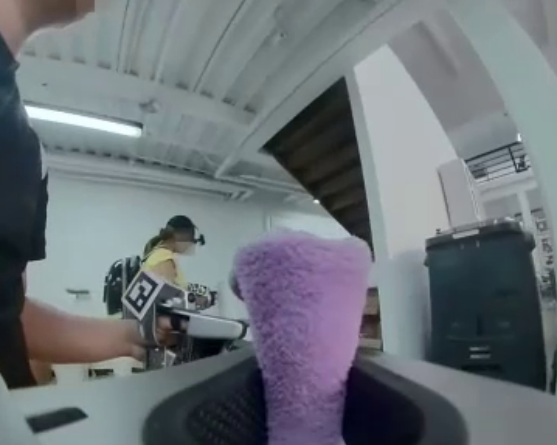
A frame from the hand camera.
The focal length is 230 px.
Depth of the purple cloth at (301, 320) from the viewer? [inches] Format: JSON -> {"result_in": 2.7}
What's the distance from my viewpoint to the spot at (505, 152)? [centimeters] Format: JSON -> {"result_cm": 425.6}
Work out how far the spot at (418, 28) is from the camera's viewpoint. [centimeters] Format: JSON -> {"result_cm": 260.8}
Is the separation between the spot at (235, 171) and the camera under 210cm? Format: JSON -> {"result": false}
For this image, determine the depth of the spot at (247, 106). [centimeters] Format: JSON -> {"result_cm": 226.2}
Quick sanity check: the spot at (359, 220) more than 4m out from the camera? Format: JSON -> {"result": false}
